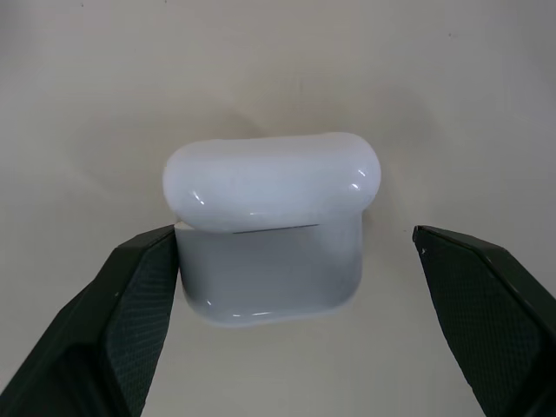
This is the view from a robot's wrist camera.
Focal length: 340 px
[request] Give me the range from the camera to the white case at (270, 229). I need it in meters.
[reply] 0.081 meters.
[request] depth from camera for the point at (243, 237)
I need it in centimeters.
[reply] 8.3 centimeters.
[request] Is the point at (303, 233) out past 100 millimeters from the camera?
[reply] No.
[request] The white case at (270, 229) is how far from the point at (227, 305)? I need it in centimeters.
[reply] 2.4 centimeters.
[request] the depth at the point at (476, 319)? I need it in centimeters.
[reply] 7.1 centimeters.
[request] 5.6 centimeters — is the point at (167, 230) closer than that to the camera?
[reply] No.
